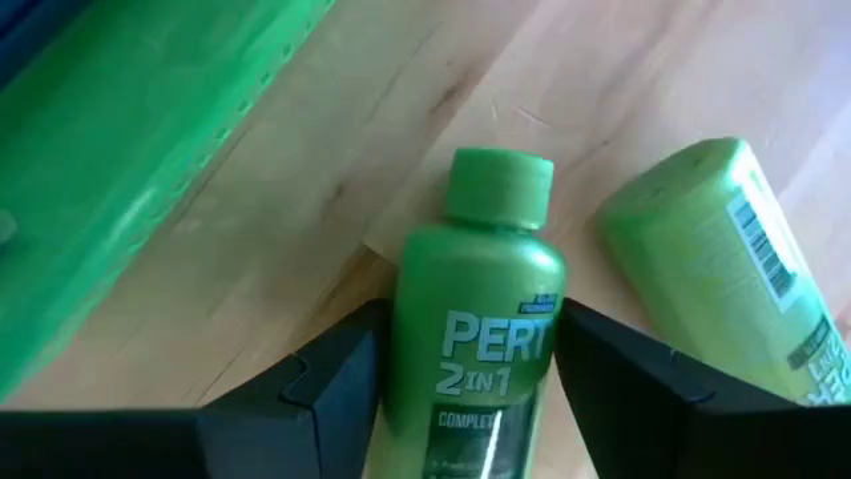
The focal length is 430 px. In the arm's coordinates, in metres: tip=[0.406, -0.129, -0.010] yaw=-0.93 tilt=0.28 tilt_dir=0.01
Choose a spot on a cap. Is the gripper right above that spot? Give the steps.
Cap: at (501, 186)
Going straight down, the gripper lands at: (475, 312)
Error right in the image ≈ -0.001 m
Error up in the image ≈ 0.032 m
Image right, in the arm's axes = (cos(yaw), sin(yaw)) = (cos(-0.93), sin(-0.93)) = (0.598, -0.802)
Image up, in the arm's axes = (-sin(yaw), cos(yaw)) = (0.802, 0.598)
Move = error right × image right + error up × image up = -0.001 × (0.598, -0.802) + 0.032 × (0.802, 0.598) = (0.025, 0.020) m
New position = tip + move = (0.406, -0.129) + (0.025, 0.020) = (0.431, -0.109) m
Distance to move = √(0.025² + 0.020²) = 0.032 m
Lined up (within 0.02 m)? 0.032 ≥ 0.02, so no
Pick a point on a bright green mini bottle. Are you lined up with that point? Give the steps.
Bright green mini bottle: at (486, 319)
Going straight down, the gripper lands at: (475, 312)
Error right in the image ≈ -0.005 m, after correcting for the viewing angle (in raw pixels, the point is right of the landing spot)
Error up in the image ≈ 0.006 m
Image right, in the arm's axes = (cos(yaw), sin(yaw)) = (cos(-0.93), sin(-0.93)) = (0.598, -0.802)
Image up, in the arm's axes = (-sin(yaw), cos(yaw)) = (0.802, 0.598)
Move = error right × image right + error up × image up = -0.005 × (0.598, -0.802) + 0.006 × (0.802, 0.598) = (0.002, 0.008) m
New position = tip + move = (0.406, -0.129) + (0.002, 0.008) = (0.408, -0.121) m
Distance to move = √(0.002² + 0.008²) = 0.008 m
Lined up (within 0.02 m)? 0.008 < 0.02, so yes
